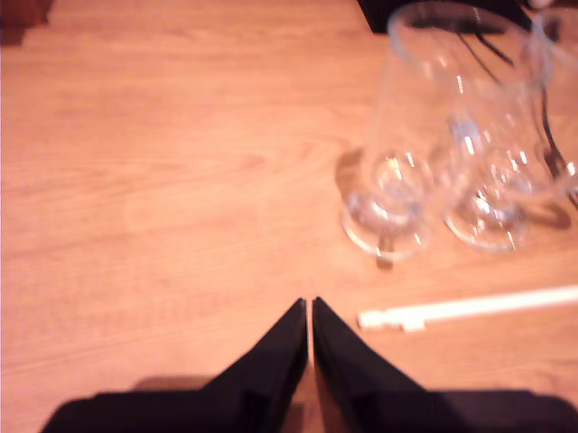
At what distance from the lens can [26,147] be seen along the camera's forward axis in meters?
0.25

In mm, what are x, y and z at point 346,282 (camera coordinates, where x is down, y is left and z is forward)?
(30, -25, 212)

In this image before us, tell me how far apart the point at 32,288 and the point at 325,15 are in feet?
1.14

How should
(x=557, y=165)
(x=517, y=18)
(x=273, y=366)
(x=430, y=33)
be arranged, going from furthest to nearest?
(x=517, y=18), (x=430, y=33), (x=557, y=165), (x=273, y=366)

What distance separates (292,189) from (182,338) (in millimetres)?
110

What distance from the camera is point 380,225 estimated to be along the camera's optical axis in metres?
0.24

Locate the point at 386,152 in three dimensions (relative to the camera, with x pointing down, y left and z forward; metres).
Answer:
(-0.050, -0.060, 0.282)

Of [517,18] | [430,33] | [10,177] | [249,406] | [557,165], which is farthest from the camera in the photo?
[517,18]

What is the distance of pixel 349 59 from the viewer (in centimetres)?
35.5

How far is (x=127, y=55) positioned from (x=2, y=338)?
0.23m

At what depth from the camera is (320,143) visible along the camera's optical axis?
0.28 metres

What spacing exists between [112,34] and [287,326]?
1.079ft

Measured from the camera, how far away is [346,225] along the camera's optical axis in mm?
237

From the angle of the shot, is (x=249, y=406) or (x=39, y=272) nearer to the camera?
(x=249, y=406)

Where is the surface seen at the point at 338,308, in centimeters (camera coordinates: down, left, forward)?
(4.1, -1.9, 20.2)

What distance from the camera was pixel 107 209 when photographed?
224 mm

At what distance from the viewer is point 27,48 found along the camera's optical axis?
1.026 feet

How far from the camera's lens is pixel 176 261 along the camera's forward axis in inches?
8.19

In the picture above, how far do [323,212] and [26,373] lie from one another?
161mm

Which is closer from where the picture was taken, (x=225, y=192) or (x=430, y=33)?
(x=225, y=192)

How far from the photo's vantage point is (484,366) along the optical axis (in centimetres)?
19.2

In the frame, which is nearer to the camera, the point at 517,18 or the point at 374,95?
the point at 374,95

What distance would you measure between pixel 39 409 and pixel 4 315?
0.05 meters
